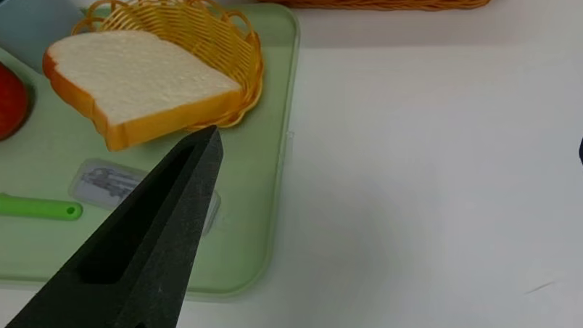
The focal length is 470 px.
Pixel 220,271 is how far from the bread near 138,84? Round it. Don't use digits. Fifteen centimetres.
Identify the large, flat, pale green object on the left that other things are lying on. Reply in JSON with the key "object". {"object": "tray"}
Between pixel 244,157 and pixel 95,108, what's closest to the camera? Pixel 95,108.
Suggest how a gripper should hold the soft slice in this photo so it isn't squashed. Gently, by its crust edges
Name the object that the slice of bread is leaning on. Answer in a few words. A yellow woven basket
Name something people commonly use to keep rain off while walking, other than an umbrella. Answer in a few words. A raincoat
